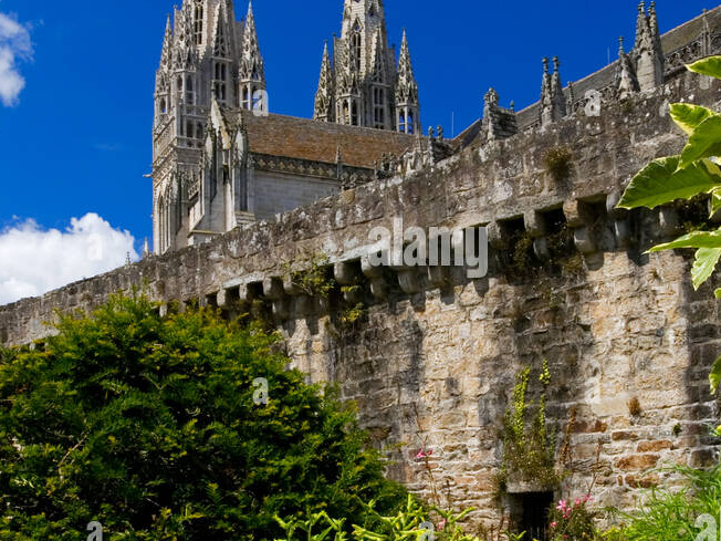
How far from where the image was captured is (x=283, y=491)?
6575 mm

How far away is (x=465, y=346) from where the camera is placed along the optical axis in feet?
32.1

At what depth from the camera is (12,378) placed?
696 centimetres

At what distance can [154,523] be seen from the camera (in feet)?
20.8

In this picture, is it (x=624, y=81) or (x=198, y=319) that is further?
(x=624, y=81)

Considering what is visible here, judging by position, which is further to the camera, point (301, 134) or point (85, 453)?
point (301, 134)

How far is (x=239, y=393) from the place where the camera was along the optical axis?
6924 millimetres

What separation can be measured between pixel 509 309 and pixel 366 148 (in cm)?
5227

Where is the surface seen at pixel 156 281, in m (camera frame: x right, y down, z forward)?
(-2.43, 0.14, 13.47)

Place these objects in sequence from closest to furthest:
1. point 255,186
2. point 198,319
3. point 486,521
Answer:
point 198,319
point 486,521
point 255,186

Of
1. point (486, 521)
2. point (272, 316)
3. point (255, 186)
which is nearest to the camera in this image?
point (486, 521)

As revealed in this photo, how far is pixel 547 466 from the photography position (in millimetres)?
8909

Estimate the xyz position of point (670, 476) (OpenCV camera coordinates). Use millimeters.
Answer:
(2231, 1479, 7831)

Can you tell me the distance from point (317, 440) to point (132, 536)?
1.30 m

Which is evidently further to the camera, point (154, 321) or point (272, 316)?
point (272, 316)

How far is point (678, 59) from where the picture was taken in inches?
1558

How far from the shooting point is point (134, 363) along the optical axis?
709 cm

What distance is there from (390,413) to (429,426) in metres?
0.57

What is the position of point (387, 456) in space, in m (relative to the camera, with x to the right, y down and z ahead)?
(0.26, 1.74, 10.38)

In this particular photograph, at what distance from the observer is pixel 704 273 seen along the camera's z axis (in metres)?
5.32

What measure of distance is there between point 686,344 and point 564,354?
118 centimetres

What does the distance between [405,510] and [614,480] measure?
8.03ft

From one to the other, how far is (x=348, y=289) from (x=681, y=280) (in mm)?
3773
